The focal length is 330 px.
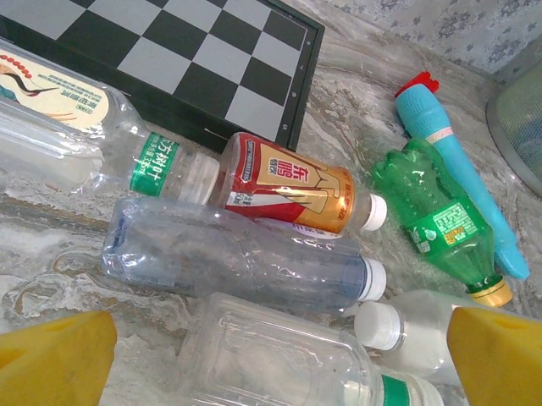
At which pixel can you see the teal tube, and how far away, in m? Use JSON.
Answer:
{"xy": [464, 173], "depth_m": 0.351}

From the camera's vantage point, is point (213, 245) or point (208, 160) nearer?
point (213, 245)

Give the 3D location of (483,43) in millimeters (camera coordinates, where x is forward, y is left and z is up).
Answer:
(547, -348, 267)

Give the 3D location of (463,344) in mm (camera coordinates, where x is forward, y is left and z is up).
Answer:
(86, -49, -37)

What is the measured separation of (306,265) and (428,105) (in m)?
0.265

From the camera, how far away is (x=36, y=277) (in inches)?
7.44

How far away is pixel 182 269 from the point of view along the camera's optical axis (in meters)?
0.176

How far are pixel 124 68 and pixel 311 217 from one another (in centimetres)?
16.5

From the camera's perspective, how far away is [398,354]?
0.225 metres

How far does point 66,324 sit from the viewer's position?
8.1cm

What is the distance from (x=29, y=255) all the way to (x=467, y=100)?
22.17 inches

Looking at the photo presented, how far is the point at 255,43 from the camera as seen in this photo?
0.960ft

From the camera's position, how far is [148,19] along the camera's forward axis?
25.4cm

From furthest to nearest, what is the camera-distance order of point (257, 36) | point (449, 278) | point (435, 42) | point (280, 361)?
point (435, 42) > point (449, 278) > point (257, 36) > point (280, 361)

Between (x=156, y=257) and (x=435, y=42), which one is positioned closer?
(x=156, y=257)

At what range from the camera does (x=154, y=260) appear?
0.171 meters

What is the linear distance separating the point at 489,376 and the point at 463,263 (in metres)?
0.230

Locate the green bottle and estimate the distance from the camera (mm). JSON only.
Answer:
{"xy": [440, 222], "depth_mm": 277}

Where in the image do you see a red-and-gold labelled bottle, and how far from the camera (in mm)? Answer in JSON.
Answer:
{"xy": [288, 188], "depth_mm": 218}

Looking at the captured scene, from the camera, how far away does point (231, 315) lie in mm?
170
